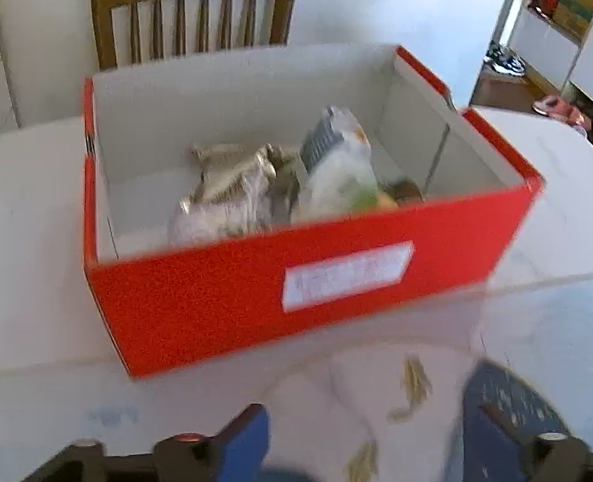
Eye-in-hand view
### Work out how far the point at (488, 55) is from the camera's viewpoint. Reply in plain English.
The z-distance from the camera to the point at (488, 55) is 262.3 centimetres.

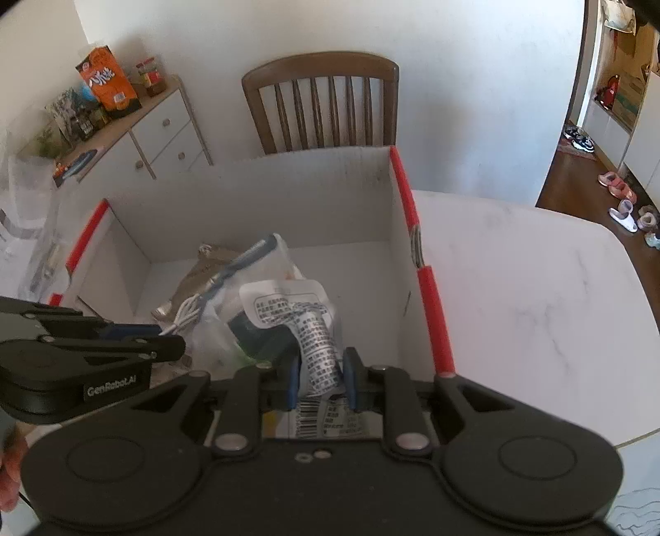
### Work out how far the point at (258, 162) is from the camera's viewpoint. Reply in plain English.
The z-distance from the camera to the point at (258, 162) is 23.0 centimetres.

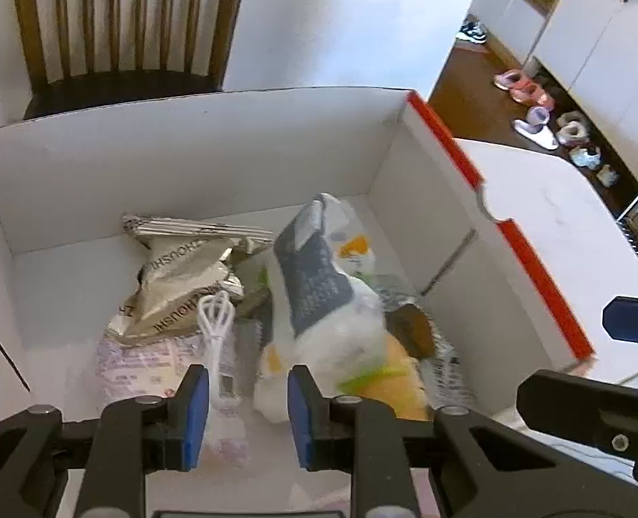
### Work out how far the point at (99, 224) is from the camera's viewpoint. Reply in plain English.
The z-distance from the camera to the point at (99, 224) is 29.8 centimetres.

